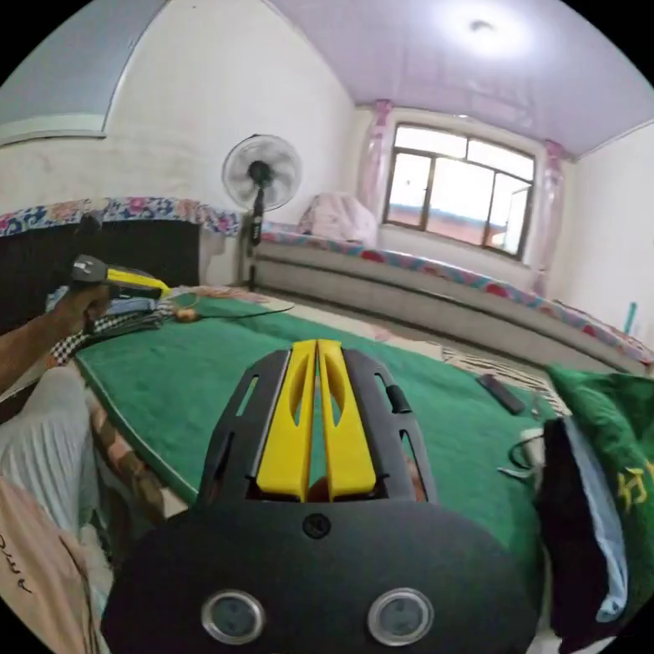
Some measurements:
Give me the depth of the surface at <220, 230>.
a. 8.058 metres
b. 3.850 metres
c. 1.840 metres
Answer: c
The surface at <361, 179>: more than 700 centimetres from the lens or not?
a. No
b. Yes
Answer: a
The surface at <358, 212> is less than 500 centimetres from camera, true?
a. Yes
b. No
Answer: a
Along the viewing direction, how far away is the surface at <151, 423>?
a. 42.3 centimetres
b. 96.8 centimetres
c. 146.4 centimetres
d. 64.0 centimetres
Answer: a
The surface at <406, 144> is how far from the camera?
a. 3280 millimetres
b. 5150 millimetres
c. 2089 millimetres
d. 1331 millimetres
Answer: a
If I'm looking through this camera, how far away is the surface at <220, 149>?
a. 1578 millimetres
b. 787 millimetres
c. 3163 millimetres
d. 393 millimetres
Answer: a
